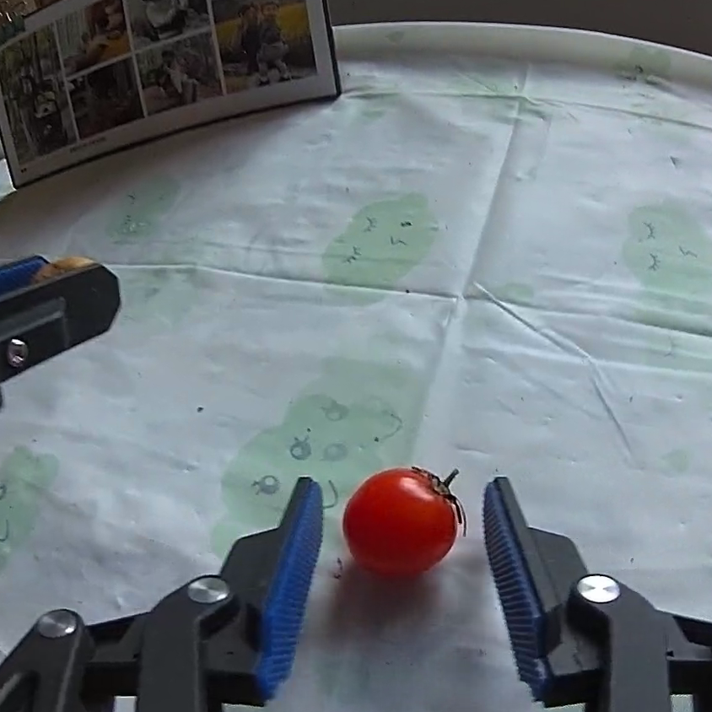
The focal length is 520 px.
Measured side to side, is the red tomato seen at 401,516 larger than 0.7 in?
yes
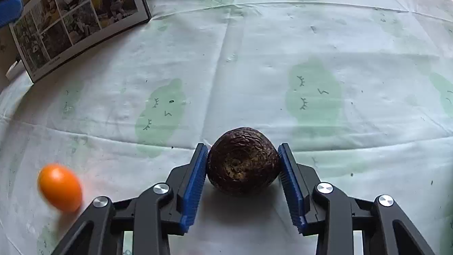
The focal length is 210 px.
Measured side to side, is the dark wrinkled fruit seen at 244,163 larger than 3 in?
no
